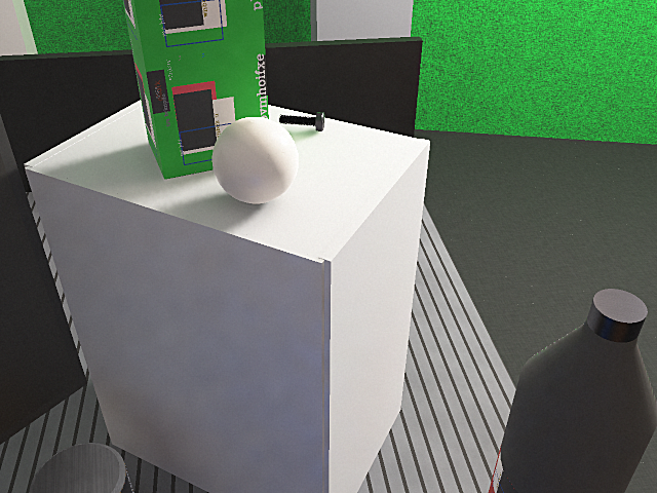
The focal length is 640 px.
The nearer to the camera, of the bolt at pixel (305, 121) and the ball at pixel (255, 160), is the ball.
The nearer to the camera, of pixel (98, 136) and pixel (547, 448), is pixel (547, 448).
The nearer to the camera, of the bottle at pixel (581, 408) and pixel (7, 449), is the bottle at pixel (581, 408).
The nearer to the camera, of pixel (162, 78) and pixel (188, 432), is pixel (162, 78).
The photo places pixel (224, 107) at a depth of 44.5 cm.
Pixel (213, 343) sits 48.1 cm from the camera.
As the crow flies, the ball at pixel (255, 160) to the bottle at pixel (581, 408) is 25.0 cm.
